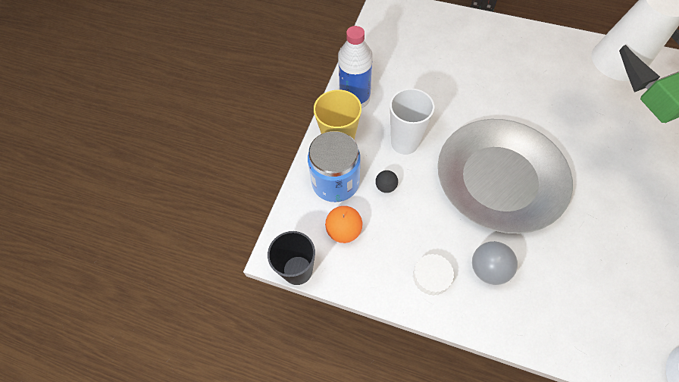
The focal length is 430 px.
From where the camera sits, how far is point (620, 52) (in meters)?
0.61

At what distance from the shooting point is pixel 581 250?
70.1cm

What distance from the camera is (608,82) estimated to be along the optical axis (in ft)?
2.82

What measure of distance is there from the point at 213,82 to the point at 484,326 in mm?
1448

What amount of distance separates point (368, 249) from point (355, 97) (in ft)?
0.86

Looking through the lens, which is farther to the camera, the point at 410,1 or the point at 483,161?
the point at 410,1

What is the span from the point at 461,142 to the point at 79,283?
1.25 m

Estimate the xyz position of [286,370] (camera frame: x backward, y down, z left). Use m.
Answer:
(-1.220, 0.511, 0.150)

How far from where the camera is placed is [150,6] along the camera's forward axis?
194.1 cm

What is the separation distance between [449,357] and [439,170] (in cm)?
71.2

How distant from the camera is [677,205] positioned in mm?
734

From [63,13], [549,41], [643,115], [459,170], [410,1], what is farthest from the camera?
[63,13]

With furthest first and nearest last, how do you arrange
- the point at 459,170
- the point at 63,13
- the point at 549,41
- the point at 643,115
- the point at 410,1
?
the point at 63,13 > the point at 410,1 > the point at 549,41 > the point at 643,115 > the point at 459,170

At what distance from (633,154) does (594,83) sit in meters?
0.17

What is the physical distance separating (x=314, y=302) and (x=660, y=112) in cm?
99.5

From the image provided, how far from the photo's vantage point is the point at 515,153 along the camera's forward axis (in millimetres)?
786

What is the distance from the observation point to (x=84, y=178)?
153.1 cm

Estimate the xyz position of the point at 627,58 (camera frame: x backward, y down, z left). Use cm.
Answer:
(-59.8, -18.5, -40.3)

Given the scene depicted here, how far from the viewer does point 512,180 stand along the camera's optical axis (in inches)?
29.91

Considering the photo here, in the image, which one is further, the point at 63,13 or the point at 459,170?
the point at 63,13

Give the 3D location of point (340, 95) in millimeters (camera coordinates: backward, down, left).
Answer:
(-758, -170, -2)

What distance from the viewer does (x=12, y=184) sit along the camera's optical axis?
5.009ft

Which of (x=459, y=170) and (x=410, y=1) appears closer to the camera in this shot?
(x=459, y=170)
